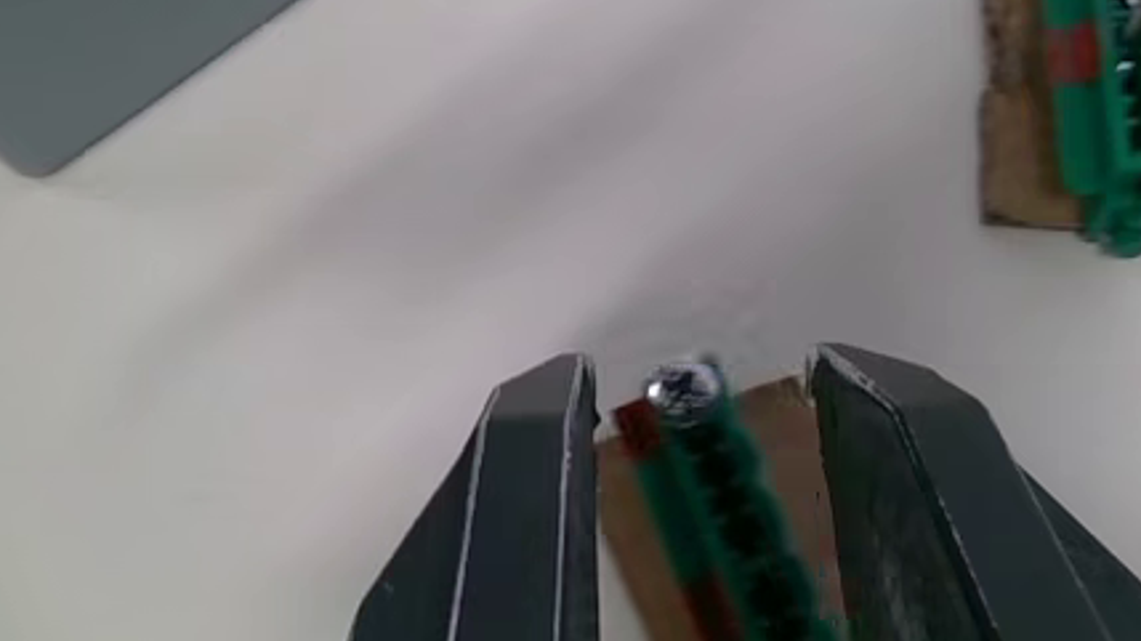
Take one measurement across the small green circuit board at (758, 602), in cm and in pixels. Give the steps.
Real size ≈ 1.3 cm
Edges: (696, 627), (812, 581)
Size in pixels = √((812 − 696)² + (627 − 581)²) = 125 px
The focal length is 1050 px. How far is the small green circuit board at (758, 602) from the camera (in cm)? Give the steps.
Distance = focal length × real size / size in pixels = 1050 × 1.3 / 125 = 10.9 cm
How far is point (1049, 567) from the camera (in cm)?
6.5
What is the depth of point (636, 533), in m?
0.115
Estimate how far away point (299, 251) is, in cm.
13.1
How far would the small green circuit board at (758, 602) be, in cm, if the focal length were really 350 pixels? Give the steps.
Distance = focal length × real size / size in pixels = 350 × 1.3 / 125 = 3.6 cm
